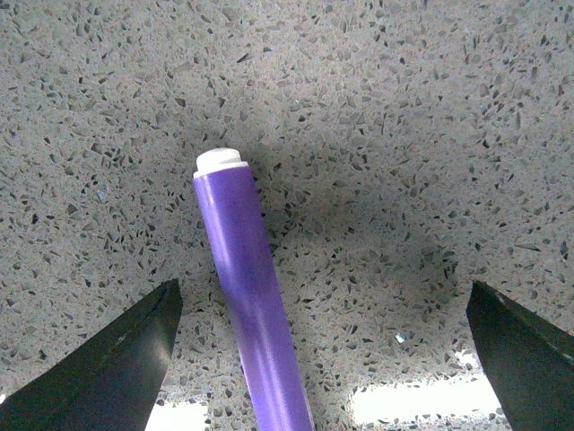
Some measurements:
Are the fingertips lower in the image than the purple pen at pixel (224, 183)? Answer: yes
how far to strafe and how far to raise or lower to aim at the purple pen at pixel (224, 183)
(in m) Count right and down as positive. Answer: -0.025, -0.032
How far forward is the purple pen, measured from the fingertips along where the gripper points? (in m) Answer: 0.006
